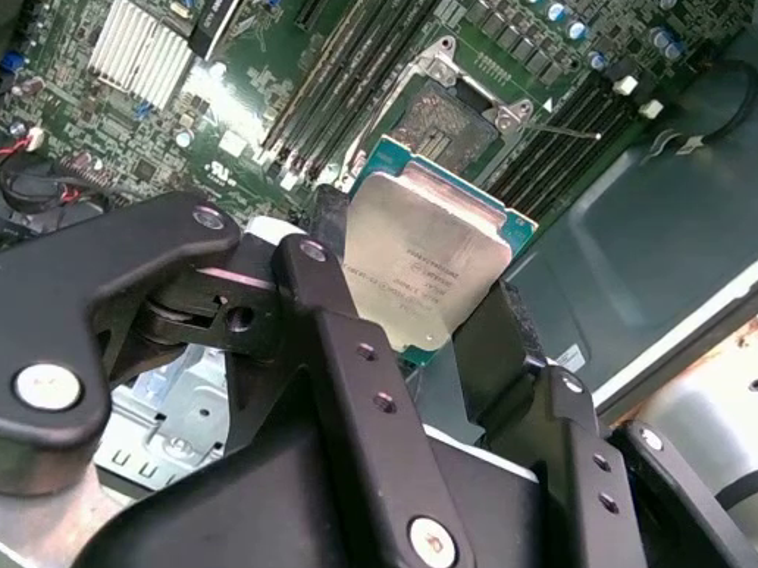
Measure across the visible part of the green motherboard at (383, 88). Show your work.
Actual size ≈ 36.8 cm
Edge pixels: (13, 88), (683, 88)
Size in pixels = 683 - 13 = 670 px
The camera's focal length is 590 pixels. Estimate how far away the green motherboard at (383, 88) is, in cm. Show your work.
Distance = focal length * actual size / size in pixels = 590 * 36.8 / 670 = 32.4 cm
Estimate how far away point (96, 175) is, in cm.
35.4
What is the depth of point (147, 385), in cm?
35.7
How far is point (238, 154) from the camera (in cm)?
34.4
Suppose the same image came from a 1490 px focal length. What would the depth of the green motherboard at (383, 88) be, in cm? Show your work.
Distance = focal length * actual size / size in pixels = 1490 * 36.8 / 670 = 81.8 cm
